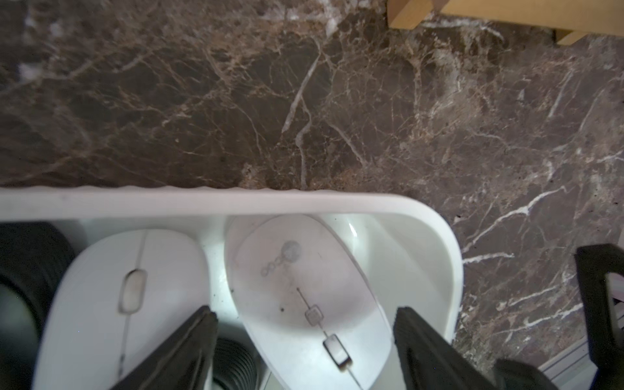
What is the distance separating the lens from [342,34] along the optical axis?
0.406 feet

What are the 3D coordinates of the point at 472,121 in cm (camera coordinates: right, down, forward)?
(12.8, -5.2, 16.7)

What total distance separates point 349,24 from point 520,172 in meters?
0.20

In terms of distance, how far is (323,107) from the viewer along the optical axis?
129mm

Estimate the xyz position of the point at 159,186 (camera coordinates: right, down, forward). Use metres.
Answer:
(-0.075, -0.004, 0.113)

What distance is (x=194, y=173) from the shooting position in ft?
0.38

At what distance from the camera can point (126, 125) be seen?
0.10 meters

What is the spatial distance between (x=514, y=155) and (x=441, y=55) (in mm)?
115

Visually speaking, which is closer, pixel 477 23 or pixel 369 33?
pixel 369 33

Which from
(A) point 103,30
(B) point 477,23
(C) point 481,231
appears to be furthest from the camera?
(C) point 481,231

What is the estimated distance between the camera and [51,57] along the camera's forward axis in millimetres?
91

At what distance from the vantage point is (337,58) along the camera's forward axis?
126mm

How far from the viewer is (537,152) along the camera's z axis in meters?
0.20

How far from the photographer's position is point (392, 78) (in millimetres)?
139

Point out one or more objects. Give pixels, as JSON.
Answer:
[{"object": "box", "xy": [202, 203]}]

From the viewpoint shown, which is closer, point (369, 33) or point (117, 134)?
point (117, 134)

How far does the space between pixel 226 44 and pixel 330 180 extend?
0.09 m

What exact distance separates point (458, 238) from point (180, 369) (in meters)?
0.21
